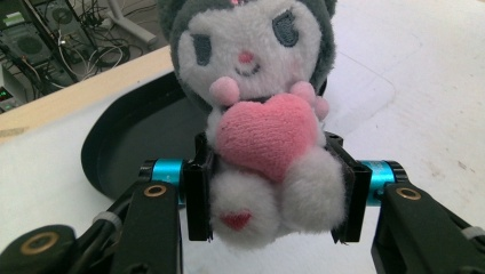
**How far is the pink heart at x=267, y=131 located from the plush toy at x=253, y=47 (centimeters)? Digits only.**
2.9

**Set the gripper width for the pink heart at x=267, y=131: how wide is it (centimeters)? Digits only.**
2.7

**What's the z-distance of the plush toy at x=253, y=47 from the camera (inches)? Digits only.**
3.1

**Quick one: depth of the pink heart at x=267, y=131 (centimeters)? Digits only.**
7.2

